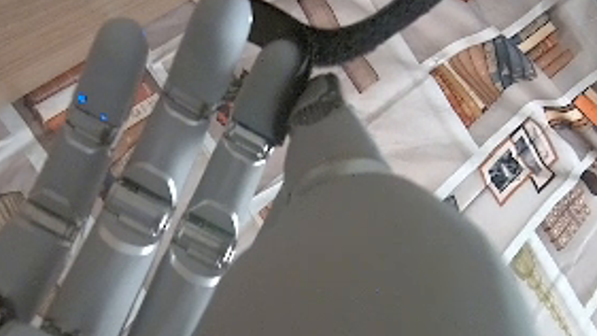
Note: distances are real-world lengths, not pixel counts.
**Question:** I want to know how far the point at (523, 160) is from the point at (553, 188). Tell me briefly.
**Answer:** It's about 2.9 inches.

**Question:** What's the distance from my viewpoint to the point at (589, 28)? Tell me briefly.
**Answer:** Roughly 41.2 inches.

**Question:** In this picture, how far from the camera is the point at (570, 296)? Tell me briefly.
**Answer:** It's roughly 33.3 inches from the lens.

